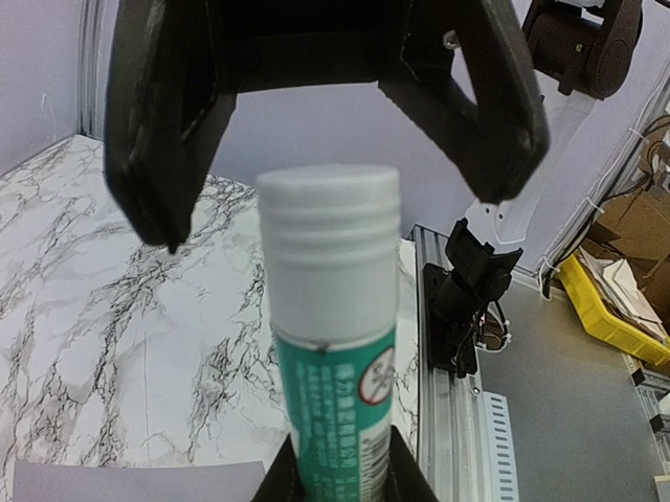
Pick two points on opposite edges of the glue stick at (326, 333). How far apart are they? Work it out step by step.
Real size ≈ 1.7 cm
Opposite edges: (273, 333), (394, 333)
Apparent size = 394 - 273 = 121 px
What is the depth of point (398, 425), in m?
0.328
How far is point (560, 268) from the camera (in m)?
0.667
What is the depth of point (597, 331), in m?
0.533
